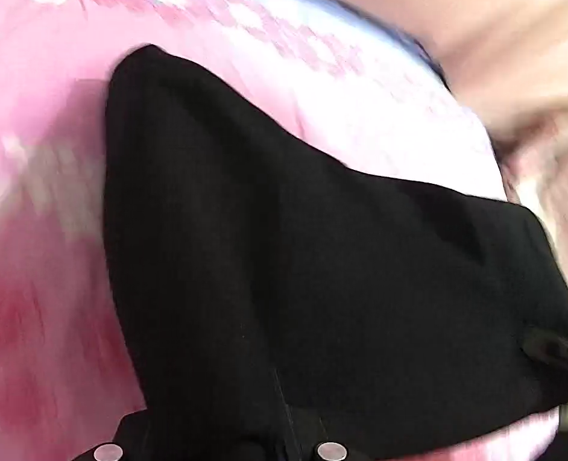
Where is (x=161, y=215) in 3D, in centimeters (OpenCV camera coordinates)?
(-4.6, -0.6, 13.6)

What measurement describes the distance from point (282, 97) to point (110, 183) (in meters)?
0.204

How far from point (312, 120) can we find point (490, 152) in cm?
51.5

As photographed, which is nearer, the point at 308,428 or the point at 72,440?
the point at 308,428

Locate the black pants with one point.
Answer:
[281, 259]

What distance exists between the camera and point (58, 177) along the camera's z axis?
0.559 feet

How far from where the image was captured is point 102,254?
0.551 feet

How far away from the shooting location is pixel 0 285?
0.432 feet

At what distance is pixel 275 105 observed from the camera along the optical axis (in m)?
0.304

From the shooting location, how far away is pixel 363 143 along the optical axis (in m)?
0.360

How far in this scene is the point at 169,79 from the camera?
191 millimetres

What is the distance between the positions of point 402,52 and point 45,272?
23.73 inches

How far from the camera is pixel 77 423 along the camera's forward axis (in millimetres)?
128

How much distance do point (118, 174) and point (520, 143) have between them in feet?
2.544

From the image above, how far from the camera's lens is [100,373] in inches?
5.63

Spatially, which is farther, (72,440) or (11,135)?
(11,135)

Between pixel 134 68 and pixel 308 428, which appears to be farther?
pixel 134 68

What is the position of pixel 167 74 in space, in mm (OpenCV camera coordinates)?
(-62, -91, 192)
